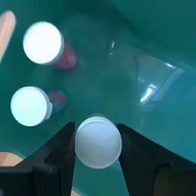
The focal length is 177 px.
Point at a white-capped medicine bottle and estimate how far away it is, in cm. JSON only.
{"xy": [98, 142], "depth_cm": 9.7}
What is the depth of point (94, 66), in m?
0.168
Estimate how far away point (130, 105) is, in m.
0.166
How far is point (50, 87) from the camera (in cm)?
17.6
